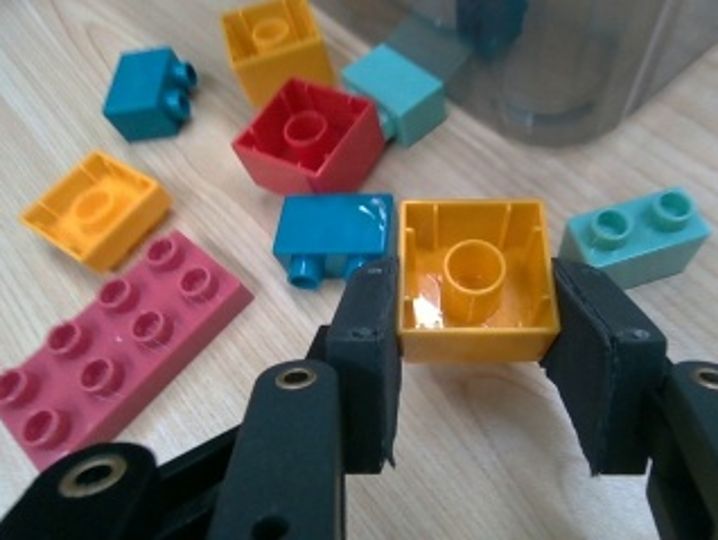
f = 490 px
If fog creeps into the image from the top edge, which of the light teal block seen at 635,233 or the teal cube seen at 398,91 is swallowed first?

The teal cube.

Which half of the picture would contain the dark teal block seen at 147,91, left or right, after a flip that keeps the top and bottom edges where they are?

Right.

